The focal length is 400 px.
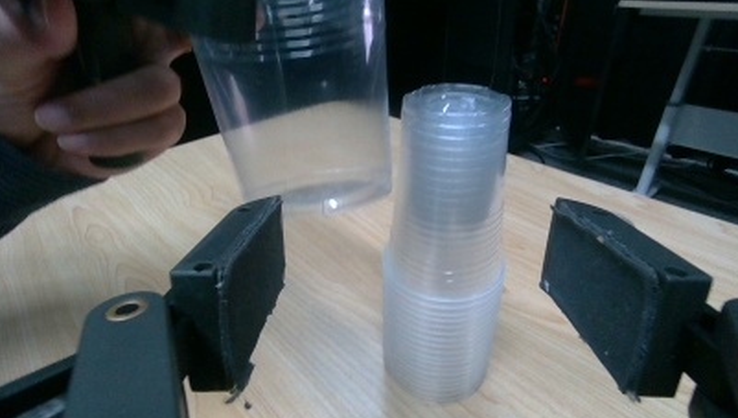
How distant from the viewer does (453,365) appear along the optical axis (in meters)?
0.231

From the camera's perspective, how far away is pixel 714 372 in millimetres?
61

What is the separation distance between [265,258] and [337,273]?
279mm

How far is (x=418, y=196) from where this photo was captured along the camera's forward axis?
0.623 feet

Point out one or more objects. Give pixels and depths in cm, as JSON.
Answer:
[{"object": "wooden table", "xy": [96, 253], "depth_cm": 39.3}]

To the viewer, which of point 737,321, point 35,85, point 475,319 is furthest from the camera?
point 475,319

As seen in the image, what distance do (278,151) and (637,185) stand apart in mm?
1894

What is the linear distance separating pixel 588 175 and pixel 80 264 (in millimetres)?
1830

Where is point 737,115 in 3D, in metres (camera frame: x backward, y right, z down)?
(-1.266, 1.191, -0.304)

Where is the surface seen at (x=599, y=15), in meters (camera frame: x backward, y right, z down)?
(-1.746, 1.025, -0.861)

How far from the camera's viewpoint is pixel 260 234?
82 mm

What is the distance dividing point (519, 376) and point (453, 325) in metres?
0.092

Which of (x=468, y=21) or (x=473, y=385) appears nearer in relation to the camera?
(x=473, y=385)

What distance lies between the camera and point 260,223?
8.3cm

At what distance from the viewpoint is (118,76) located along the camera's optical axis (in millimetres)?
173

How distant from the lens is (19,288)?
35.2 centimetres

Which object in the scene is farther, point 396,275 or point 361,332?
point 361,332

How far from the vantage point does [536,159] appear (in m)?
1.883
